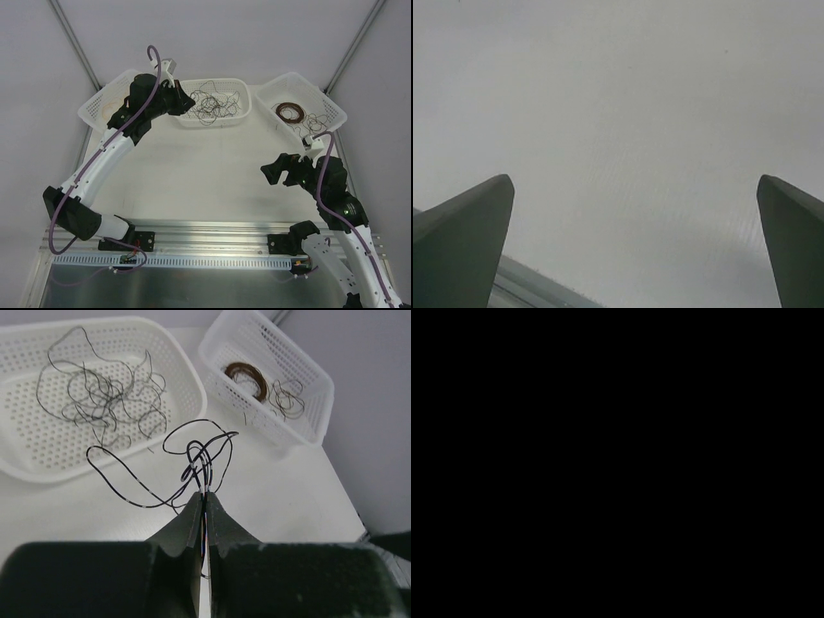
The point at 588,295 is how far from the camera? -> The depth is 40.1 centimetres.
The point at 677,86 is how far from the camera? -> The depth is 40.5 centimetres.
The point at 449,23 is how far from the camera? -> The depth is 57.3 centimetres.
